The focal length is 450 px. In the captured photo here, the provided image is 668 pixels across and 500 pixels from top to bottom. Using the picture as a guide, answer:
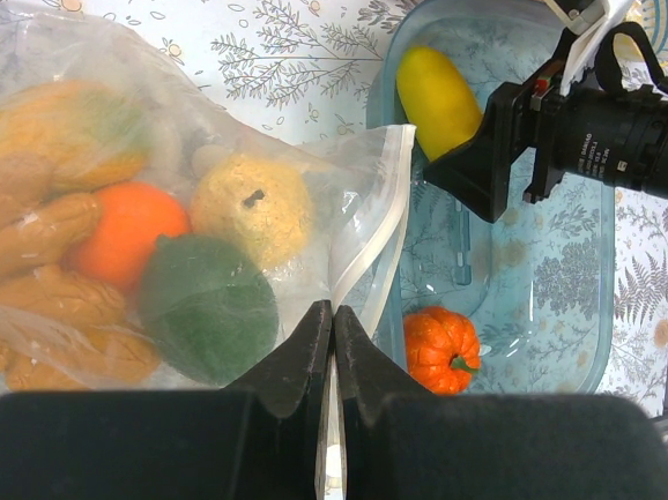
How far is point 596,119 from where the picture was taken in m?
0.280

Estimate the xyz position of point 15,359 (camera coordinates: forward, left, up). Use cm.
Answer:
(21.4, 15.2, -5.2)

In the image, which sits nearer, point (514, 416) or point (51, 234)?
point (514, 416)

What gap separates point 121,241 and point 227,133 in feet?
0.362

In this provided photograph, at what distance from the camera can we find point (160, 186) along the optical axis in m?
0.254

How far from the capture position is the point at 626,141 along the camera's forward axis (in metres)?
0.272

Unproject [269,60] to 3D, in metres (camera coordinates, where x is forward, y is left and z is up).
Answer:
(0.342, 0.048, 0.142)

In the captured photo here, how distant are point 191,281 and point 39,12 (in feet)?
0.664

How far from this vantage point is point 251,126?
339 millimetres

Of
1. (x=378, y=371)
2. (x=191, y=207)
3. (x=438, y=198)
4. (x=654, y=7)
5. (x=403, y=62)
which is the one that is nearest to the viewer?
(x=378, y=371)

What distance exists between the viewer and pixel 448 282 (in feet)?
1.437

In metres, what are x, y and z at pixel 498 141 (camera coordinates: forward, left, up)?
(0.290, -0.105, 0.069)

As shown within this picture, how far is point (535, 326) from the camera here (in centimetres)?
50.1

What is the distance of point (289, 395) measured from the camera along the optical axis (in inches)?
2.93

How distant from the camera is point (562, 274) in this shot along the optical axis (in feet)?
1.687

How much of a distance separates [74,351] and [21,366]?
0.98 inches

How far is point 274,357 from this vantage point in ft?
0.314

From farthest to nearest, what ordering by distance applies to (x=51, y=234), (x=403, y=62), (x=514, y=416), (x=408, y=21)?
(x=403, y=62) → (x=408, y=21) → (x=51, y=234) → (x=514, y=416)

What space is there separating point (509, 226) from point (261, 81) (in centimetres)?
28.8

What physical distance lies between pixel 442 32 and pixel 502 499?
17.60 inches

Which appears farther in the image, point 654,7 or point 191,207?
point 654,7

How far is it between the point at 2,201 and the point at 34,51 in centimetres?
12.1
